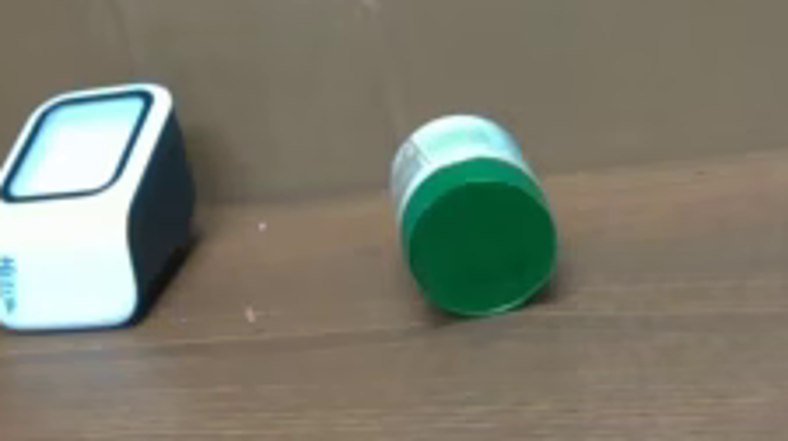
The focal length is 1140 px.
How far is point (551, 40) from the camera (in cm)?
60.2
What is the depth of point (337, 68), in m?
0.642
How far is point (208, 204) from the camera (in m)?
0.700
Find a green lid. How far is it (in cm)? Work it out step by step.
Pixel: (474, 218)
Edge pixels: (408, 261), (547, 214)
Apparent span = sqrt((547 - 408)^2 + (261 - 214)^2) = 147 px
True span ≈ 6.3 cm
Depth = focal length * true span / apparent span = 1140 * 6.3 / 147 = 48.9 cm
